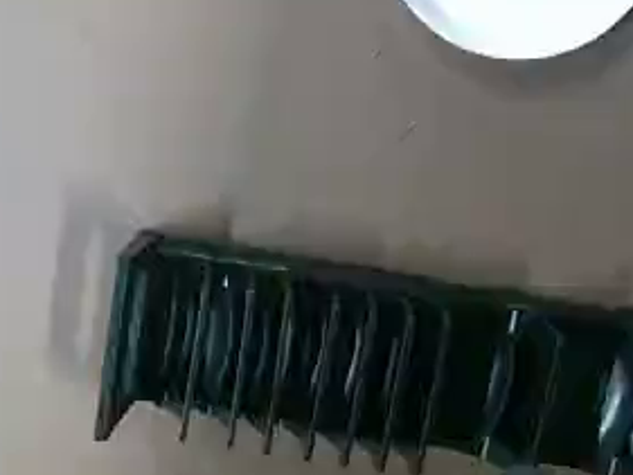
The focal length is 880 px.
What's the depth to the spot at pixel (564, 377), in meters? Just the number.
0.581
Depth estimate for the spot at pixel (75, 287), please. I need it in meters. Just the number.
0.604
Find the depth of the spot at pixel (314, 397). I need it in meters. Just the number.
0.587
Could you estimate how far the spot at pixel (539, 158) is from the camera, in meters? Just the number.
0.588
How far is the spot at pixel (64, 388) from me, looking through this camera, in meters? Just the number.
0.620
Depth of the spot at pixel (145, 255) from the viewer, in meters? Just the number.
0.554
